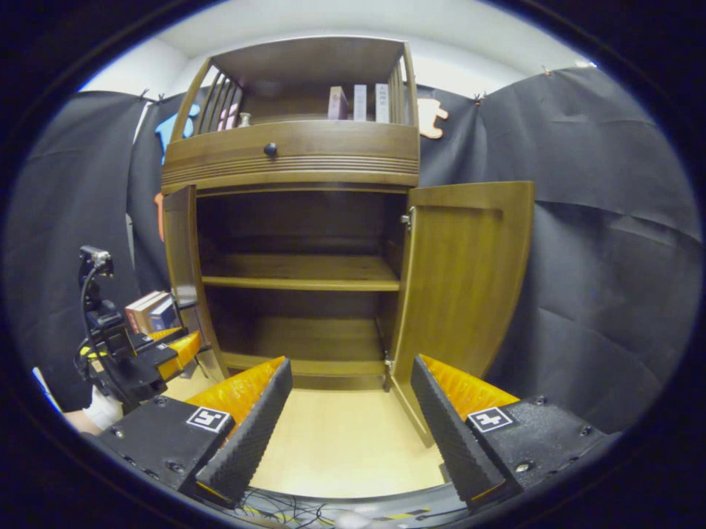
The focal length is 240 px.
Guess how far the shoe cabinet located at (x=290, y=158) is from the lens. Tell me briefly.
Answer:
It's roughly 0.394 m from the lens.
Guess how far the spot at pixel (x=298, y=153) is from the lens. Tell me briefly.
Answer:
It's roughly 0.392 m from the lens.
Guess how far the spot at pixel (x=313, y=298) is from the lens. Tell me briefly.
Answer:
It's roughly 0.880 m from the lens.
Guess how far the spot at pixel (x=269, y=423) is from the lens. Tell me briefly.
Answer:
It's roughly 0.088 m from the lens.
